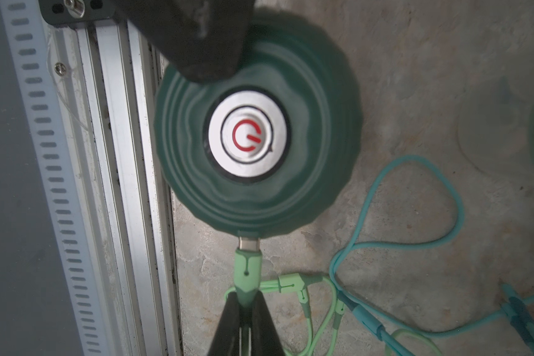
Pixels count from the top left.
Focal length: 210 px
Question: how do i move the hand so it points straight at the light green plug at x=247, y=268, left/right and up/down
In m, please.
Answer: 0.001 m to the right and 0.023 m up

